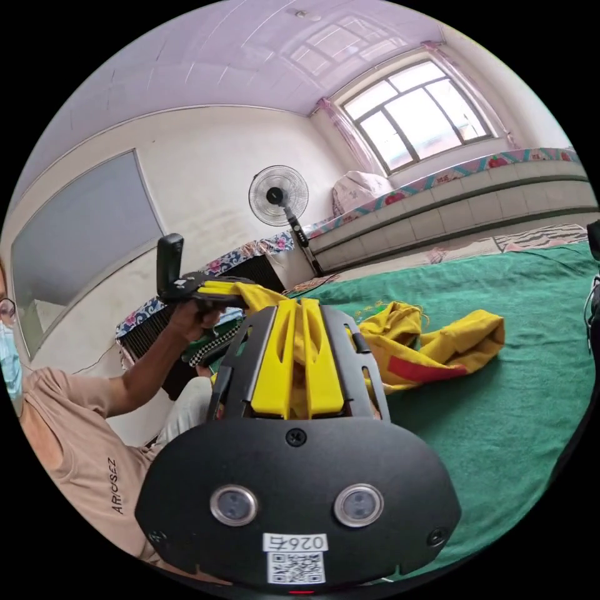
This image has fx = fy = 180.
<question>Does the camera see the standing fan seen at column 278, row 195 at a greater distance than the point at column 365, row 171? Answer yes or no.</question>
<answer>No.</answer>
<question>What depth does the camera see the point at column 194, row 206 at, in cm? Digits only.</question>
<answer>188.1</answer>
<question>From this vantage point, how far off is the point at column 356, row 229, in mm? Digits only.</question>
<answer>1976</answer>
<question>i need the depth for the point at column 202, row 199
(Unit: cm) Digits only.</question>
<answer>193.6</answer>
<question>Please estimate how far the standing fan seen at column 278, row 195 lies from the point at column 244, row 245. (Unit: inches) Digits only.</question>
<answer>29.4</answer>
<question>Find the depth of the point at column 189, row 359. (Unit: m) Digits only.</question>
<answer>1.172</answer>
